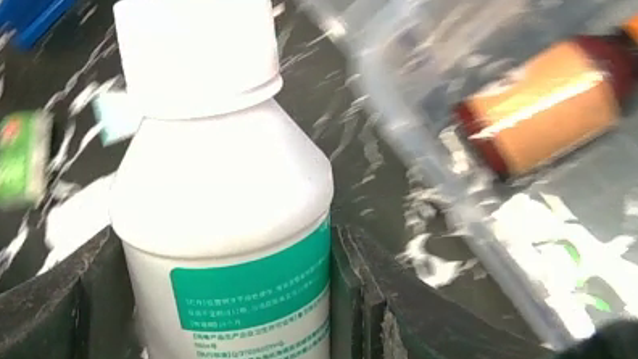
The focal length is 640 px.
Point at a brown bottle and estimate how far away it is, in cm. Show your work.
Location: (569, 92)
Opposite edges: (556, 43), (607, 129)
Size in the image = sqrt((607 - 556)^2 + (129 - 43)^2) = 100 px
True size: about 4.3 cm
Depth = focal length * true size / size in the image = 640 * 4.3 / 100 = 27.5 cm
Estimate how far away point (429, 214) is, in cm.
32.4
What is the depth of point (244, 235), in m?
0.11
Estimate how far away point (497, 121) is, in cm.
27.7
